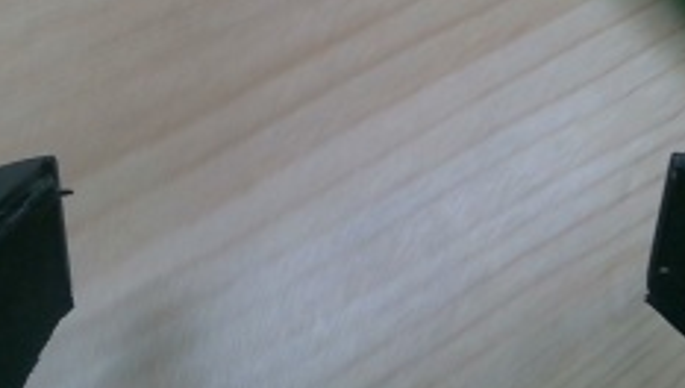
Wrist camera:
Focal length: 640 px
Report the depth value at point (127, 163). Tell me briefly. In this image, the depth of point (127, 163) is roughly 134 mm.
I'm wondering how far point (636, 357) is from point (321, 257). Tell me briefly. The segment joining point (321, 257) and point (636, 357) has a length of 61 mm.
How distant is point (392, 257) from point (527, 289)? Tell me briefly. The distance of point (527, 289) from point (392, 257) is about 27 mm.
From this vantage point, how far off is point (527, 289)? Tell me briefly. In this image, the depth of point (527, 289) is roughly 129 mm.
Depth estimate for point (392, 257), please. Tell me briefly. Measured from the camera, point (392, 257) is 130 mm away.
